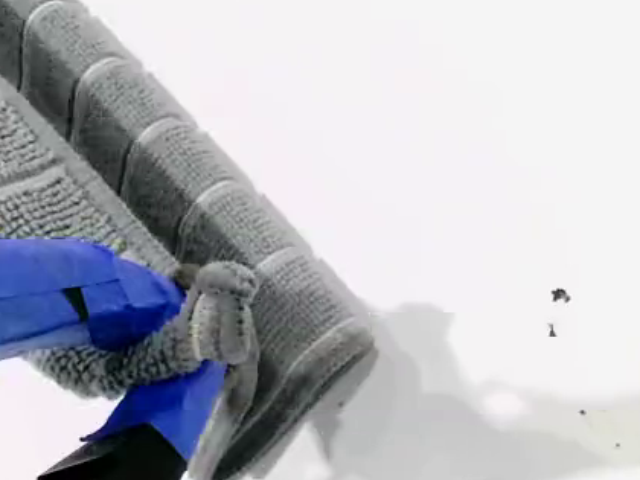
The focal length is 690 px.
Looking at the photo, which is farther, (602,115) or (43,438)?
(43,438)

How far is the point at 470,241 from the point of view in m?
0.155

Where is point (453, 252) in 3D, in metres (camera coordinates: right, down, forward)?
(0.030, 0.003, 0.157)

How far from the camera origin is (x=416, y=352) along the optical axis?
16.7 cm

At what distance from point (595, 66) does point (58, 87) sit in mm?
130

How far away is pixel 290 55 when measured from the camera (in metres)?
0.167

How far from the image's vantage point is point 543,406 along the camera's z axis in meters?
0.156

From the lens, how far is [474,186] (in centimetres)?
15.2

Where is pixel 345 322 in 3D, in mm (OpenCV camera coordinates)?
(6, 19, 162)

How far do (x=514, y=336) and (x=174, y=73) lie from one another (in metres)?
0.110

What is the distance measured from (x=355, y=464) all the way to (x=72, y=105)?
0.120 meters

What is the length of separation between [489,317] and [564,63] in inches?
2.19

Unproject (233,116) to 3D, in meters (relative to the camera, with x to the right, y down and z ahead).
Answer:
(-0.022, -0.032, 0.178)

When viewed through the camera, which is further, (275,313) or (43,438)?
(43,438)

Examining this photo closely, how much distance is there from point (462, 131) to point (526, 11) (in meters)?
0.026

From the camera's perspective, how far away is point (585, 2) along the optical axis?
135mm

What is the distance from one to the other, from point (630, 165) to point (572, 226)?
16 millimetres

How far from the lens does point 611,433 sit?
153 mm

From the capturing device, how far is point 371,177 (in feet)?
0.534

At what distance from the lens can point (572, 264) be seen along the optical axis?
14.7cm
